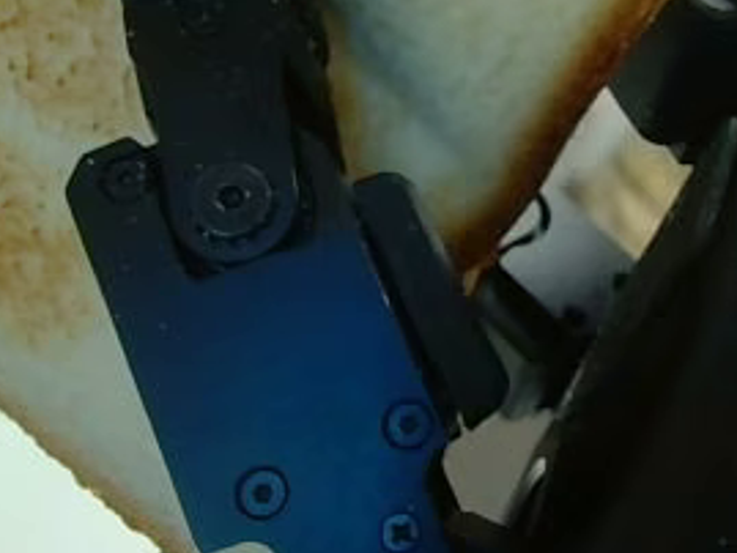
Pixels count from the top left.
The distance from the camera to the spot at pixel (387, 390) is 75 millimeters.
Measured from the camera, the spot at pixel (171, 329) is 80 millimeters away.
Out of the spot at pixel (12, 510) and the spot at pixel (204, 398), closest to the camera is the spot at pixel (204, 398).
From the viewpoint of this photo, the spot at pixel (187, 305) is 80 millimeters away.
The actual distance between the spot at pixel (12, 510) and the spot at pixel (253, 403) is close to 394 millimeters.
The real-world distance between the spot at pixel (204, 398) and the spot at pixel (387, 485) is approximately 19 millimeters.
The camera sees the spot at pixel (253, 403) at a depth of 77 millimeters.
